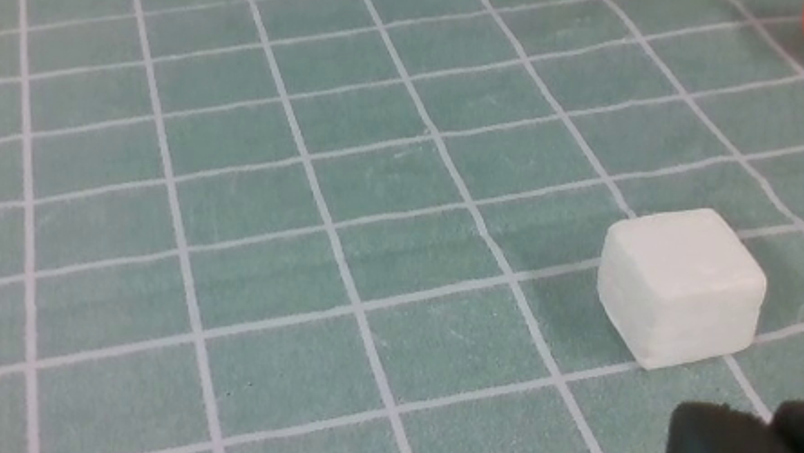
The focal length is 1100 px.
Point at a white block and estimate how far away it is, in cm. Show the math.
Position in the image: (678, 281)
Opposite edges: (602, 302), (760, 270)
Apparent span = √((760 - 602)² + (302 - 270)²) = 161 px
Real span ≈ 4.6 cm
Distance = focal length · real span / apparent span = 1100 · 4.6 / 161 = 31.4 cm
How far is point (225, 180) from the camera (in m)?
0.399
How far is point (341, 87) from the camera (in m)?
0.441
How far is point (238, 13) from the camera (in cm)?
48.9
